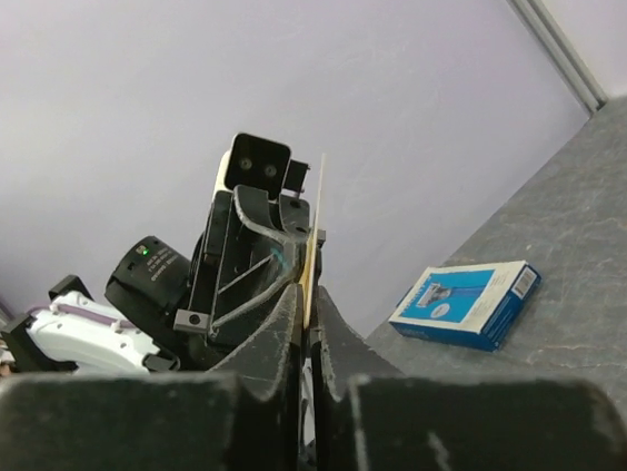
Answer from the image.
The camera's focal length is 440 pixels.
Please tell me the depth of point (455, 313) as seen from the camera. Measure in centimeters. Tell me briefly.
Looking through the camera, point (455, 313) is about 54.5 cm away.
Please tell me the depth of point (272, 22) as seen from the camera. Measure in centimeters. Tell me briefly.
Looking through the camera, point (272, 22) is about 71.9 cm away.
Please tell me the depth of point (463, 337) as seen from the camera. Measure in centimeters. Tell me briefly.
Looking through the camera, point (463, 337) is about 51.5 cm away.
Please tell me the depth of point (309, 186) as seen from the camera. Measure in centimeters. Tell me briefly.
Looking through the camera, point (309, 186) is about 76.3 cm away.
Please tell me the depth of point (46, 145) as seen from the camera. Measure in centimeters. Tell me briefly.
Looking through the camera, point (46, 145) is about 69.1 cm away.
